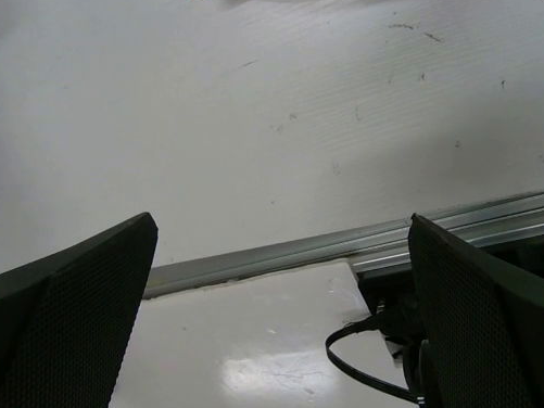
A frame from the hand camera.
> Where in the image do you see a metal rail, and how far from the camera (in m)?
column 472, row 222, 0.327 metres
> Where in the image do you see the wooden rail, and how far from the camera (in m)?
There isn't a wooden rail in this view.
